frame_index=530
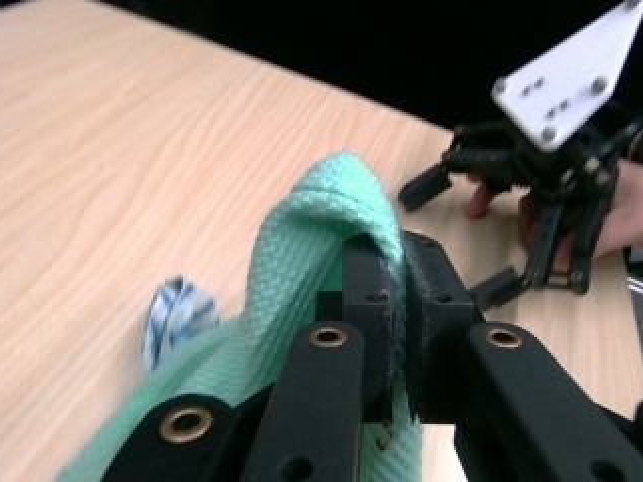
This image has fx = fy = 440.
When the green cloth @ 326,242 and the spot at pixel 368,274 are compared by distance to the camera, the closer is the spot at pixel 368,274.
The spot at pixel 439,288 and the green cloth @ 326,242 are 4 centimeters apart.
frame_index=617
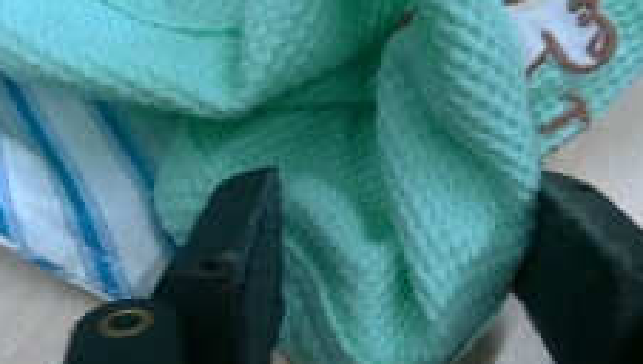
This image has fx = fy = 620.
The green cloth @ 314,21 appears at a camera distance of 10 centimeters.
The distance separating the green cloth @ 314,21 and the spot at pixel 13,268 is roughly 7 centimeters.
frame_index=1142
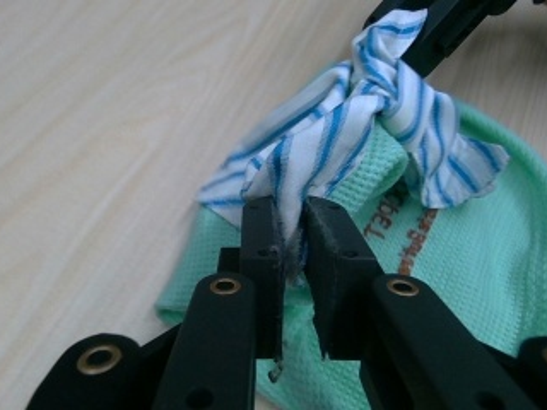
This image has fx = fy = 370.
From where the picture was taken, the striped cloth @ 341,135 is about 12 centimeters away.
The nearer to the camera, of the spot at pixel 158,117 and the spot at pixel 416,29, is the spot at pixel 416,29.
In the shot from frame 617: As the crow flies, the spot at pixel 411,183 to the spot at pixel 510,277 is 2 centimeters.
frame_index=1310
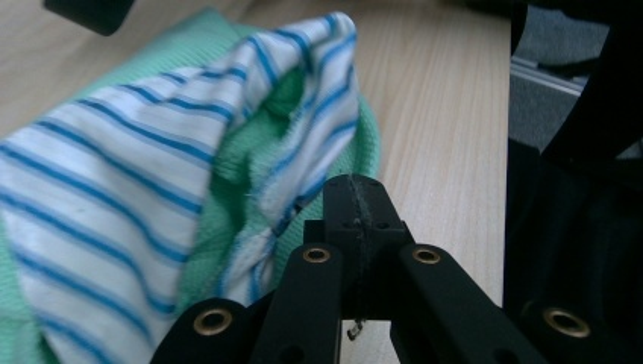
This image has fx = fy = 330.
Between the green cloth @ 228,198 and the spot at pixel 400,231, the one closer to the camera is the spot at pixel 400,231.
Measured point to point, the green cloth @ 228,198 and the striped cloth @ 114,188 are 4 centimeters apart.
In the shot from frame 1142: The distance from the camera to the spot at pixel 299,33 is 25 centimeters.
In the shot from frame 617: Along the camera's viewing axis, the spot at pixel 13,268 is 12 centimeters out.
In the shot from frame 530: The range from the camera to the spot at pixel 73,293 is 24 centimeters.
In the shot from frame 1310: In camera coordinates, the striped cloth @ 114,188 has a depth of 10 centimeters.
